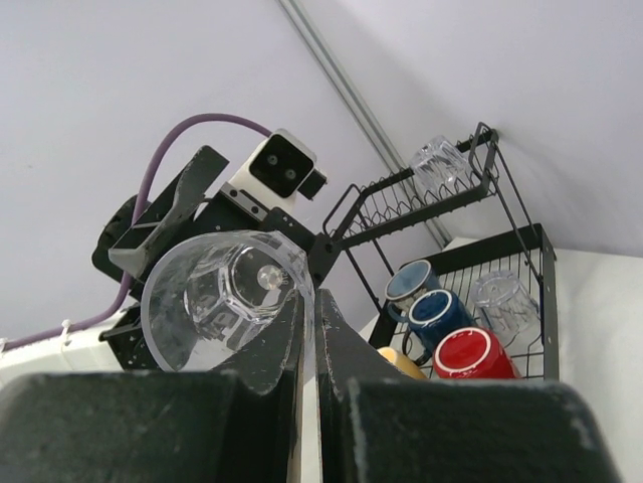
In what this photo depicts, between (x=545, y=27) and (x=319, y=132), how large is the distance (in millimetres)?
470

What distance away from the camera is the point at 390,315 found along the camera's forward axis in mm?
728

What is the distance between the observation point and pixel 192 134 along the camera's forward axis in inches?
29.50

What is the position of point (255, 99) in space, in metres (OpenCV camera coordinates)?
(-0.133, -0.293, 0.791)

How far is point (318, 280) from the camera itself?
0.27m

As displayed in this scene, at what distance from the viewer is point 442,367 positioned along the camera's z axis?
1.527 feet

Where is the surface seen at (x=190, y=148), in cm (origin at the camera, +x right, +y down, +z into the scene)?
(-25.0, -18.4, 74.9)

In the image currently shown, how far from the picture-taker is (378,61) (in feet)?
2.40

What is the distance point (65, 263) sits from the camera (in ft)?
2.28

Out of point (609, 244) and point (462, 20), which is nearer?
point (462, 20)

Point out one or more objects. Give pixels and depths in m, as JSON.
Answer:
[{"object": "dark blue mug", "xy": [439, 312], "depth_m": 0.557}, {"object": "tumbler", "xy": [226, 297], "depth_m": 0.180}]

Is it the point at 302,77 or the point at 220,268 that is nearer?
the point at 220,268

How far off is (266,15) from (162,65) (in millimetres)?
235

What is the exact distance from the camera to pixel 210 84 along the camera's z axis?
29.81 inches

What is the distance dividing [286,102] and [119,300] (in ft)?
1.95

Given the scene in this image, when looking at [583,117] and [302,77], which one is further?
[302,77]

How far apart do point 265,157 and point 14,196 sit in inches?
23.38

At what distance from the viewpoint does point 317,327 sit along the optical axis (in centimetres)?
10.8
